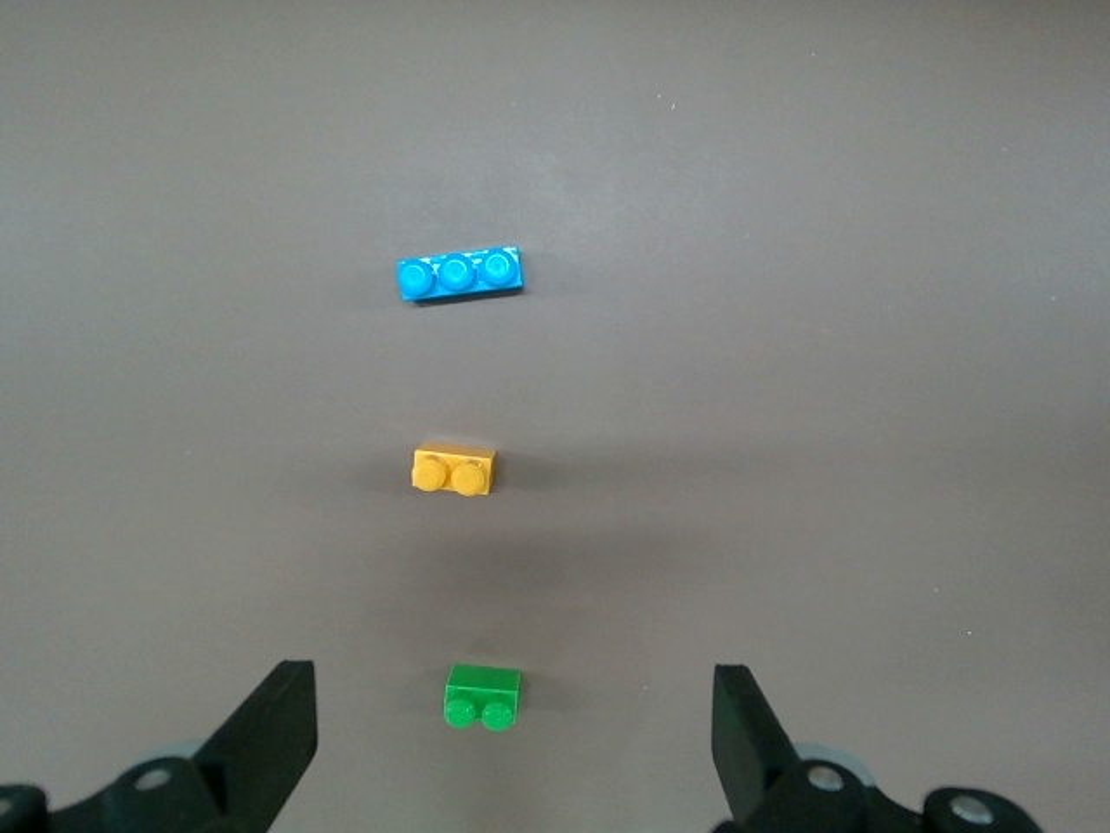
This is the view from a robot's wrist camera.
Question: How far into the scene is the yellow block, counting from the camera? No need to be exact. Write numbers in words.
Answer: Fifty-four centimetres

